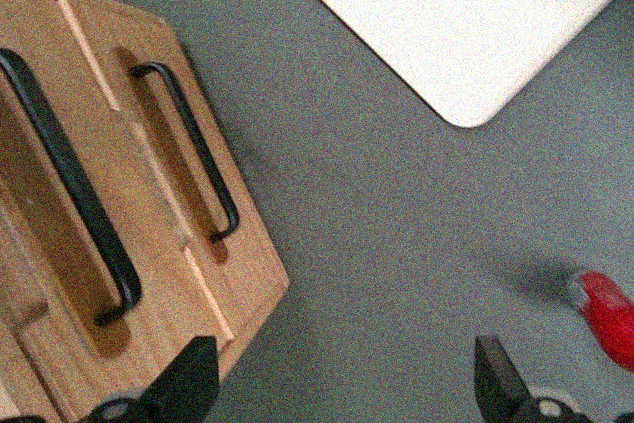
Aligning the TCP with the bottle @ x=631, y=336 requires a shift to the right.
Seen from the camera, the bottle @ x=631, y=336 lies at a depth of 382 mm.
